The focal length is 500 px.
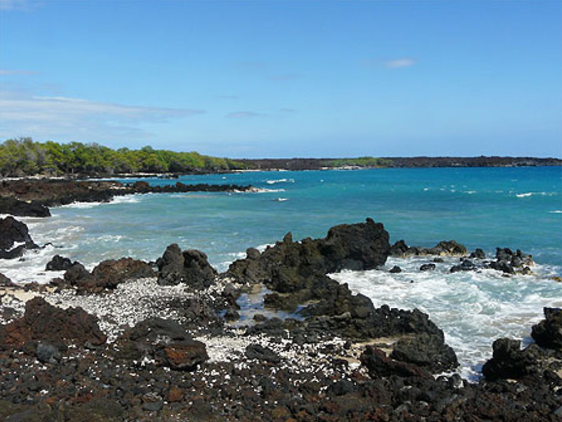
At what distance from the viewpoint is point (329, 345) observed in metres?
12.7

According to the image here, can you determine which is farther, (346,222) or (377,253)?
(346,222)

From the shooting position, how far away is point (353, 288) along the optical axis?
758 inches

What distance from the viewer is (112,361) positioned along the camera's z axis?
11189 mm

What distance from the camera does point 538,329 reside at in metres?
13.3

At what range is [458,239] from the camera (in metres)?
30.9

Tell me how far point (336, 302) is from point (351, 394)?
543cm

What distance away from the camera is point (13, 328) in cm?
1205

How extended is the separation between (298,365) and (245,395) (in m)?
2.07

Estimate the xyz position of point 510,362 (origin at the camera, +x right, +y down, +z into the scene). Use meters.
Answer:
(4.96, 3.28, 10.88)

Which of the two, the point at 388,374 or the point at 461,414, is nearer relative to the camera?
the point at 461,414

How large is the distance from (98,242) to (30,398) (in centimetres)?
2055

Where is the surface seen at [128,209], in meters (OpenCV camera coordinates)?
(-14.56, -0.18, 47.95)

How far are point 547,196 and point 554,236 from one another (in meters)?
37.7

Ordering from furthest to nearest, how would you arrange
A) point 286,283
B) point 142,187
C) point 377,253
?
point 142,187
point 377,253
point 286,283

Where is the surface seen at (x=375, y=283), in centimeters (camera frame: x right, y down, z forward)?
(378, 288, 2014)

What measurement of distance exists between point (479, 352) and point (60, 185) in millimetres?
57666

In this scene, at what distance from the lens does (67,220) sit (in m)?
38.9

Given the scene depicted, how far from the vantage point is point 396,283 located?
65.8 ft

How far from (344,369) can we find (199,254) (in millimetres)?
10069

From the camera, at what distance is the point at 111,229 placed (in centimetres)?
3358

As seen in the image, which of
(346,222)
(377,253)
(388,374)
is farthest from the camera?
(346,222)
